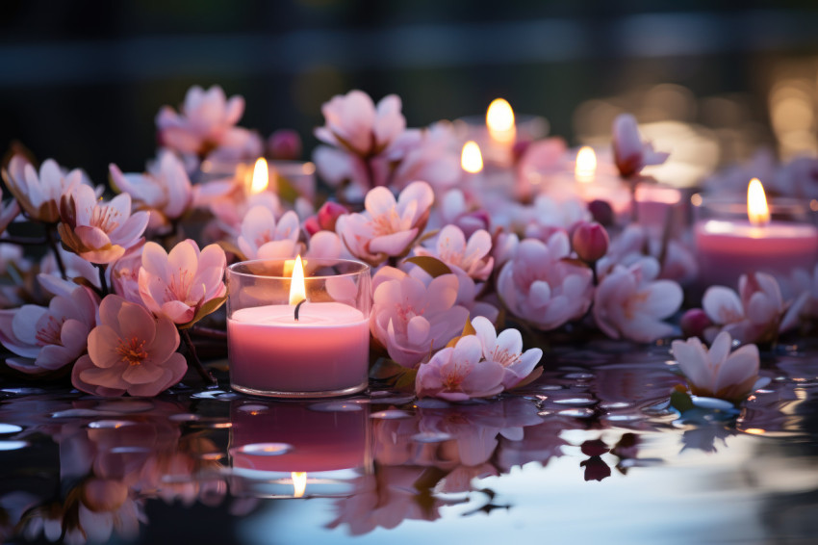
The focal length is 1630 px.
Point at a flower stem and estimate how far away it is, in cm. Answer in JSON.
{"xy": [196, 358], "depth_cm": 71.3}
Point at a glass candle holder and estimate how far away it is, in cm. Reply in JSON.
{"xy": [299, 329], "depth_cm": 68.4}
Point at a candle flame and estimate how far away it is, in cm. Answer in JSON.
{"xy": [297, 283], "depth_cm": 68.9}
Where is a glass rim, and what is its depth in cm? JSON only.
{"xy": [309, 260], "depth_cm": 71.9}
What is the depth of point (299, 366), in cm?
68.9
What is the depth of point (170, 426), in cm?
67.1
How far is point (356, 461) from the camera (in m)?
0.636
